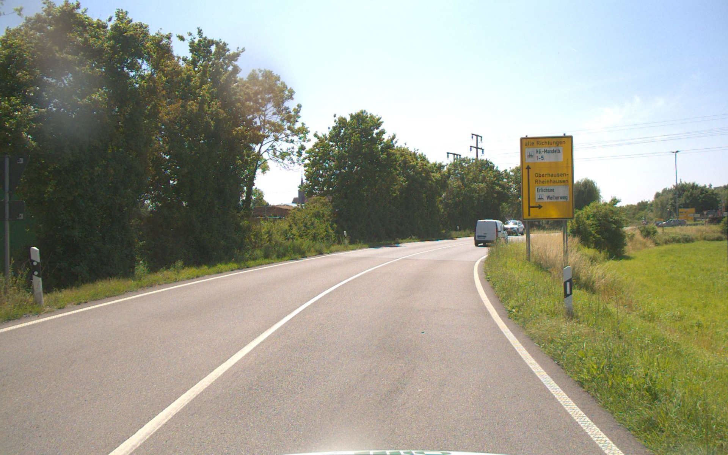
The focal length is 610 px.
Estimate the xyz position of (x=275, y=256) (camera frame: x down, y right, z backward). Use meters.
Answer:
(1.24, -3.73, -24.01)

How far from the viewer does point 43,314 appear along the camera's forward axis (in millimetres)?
9686

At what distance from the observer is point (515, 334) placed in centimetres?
887

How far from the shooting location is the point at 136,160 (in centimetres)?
1713

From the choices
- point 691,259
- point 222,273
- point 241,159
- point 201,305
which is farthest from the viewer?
point 691,259

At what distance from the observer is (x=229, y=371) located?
6.32 metres

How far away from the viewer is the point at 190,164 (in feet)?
67.8

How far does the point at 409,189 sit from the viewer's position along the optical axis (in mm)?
52915

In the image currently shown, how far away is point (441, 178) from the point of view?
56.2 meters

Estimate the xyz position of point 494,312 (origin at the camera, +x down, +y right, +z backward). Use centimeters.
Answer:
(152, 226, -1110)

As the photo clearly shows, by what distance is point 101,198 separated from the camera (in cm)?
1574

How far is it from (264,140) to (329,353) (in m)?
18.0

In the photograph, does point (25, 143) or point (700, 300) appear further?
point (700, 300)

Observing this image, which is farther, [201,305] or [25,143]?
[25,143]

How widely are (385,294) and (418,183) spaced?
38.5 metres

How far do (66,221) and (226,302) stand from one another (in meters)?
5.51

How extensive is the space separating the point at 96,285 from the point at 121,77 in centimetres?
579

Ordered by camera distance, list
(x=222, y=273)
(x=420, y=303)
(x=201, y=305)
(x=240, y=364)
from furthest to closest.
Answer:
(x=222, y=273) → (x=420, y=303) → (x=201, y=305) → (x=240, y=364)

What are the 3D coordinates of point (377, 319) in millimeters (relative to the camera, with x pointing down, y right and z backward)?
(1483, 123, -9969)

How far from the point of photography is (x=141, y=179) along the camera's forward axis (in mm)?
17489

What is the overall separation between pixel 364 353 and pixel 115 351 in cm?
292

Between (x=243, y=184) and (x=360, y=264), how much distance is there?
6.54 m

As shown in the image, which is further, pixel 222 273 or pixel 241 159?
pixel 241 159
